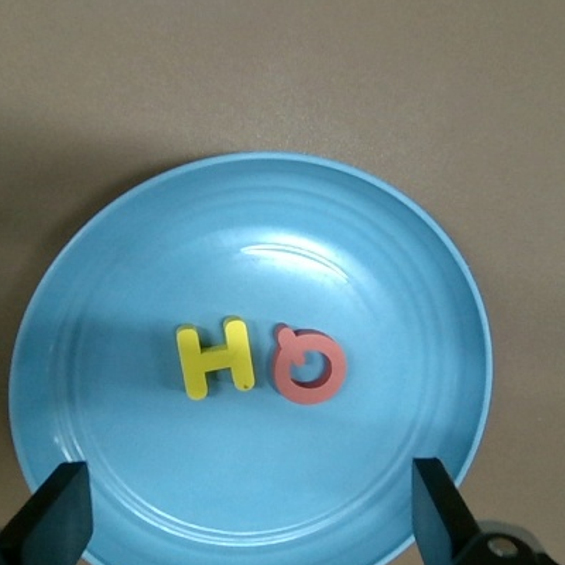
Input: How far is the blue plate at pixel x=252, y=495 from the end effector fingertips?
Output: About 96 millimeters.
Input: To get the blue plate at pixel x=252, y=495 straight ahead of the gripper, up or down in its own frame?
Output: Down.
